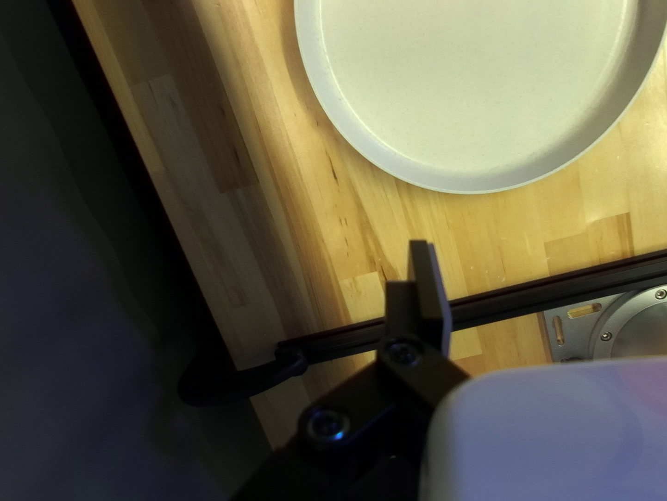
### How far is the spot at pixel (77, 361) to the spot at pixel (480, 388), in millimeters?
Approx. 399 millimeters.

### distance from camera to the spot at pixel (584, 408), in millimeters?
Approx. 69 millimeters.

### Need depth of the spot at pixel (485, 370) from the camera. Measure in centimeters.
Approx. 44.1 centimeters.

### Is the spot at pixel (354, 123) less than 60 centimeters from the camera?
Yes.

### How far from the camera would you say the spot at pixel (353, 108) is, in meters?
Approx. 0.369 meters.

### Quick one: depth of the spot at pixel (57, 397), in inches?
Approx. 14.8 inches.

